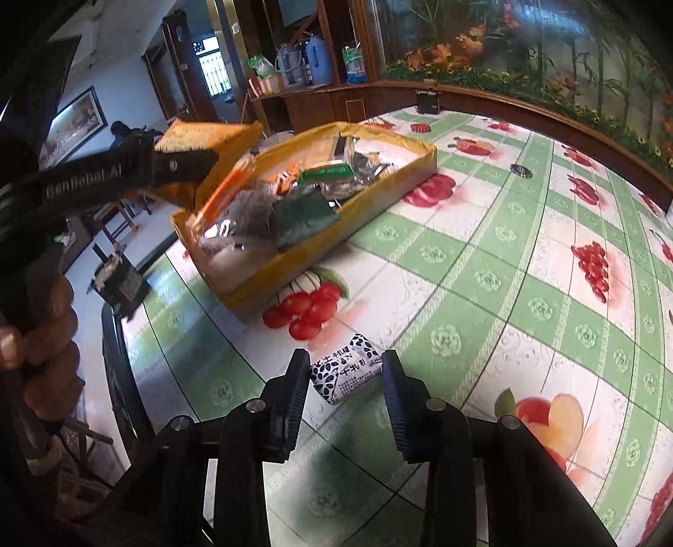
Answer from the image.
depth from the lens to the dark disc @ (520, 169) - 0.288 m.
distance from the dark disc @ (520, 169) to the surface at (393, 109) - 1.209 m.
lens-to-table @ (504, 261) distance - 0.194 m.
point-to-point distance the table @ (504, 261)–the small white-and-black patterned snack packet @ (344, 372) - 0.171 m.
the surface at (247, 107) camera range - 1.682 m.
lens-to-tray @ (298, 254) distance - 0.204 m.
